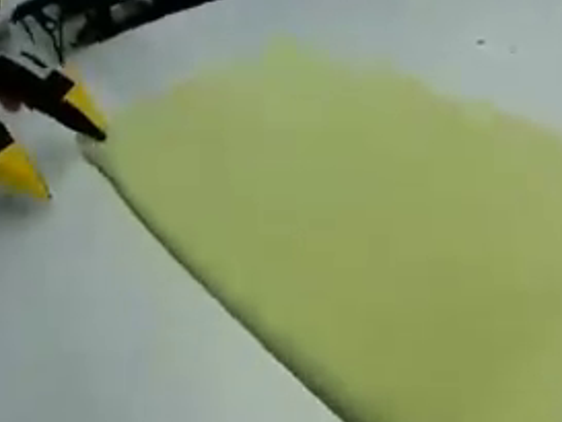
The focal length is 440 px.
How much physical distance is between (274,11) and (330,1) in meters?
0.085

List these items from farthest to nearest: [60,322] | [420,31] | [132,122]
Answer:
[420,31] > [132,122] > [60,322]

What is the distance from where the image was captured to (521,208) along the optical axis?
0.193 meters

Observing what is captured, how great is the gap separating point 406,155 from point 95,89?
1.144 feet

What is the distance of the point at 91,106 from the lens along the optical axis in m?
0.303

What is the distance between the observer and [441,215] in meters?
0.196

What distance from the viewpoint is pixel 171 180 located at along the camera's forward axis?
253 millimetres

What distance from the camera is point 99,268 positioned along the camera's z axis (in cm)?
20.9

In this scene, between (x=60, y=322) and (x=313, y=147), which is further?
(x=313, y=147)

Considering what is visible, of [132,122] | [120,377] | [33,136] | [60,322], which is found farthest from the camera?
[33,136]

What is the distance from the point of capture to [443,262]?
174 millimetres

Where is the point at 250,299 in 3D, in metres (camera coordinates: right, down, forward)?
(-0.013, 0.036, 0.176)

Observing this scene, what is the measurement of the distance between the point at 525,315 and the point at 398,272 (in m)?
0.055

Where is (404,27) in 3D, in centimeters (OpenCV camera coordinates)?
(13.0, -21.3, 45.2)

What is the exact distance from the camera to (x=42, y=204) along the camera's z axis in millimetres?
270

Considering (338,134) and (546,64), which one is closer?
(338,134)

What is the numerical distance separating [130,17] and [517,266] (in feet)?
14.840

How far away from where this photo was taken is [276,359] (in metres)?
0.154

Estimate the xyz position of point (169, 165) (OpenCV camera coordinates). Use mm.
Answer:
(-69, -29, 266)

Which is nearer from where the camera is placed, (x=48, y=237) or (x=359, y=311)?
(x=359, y=311)

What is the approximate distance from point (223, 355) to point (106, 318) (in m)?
0.063

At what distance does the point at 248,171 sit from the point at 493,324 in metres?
0.153

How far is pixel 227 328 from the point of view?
6.62 inches
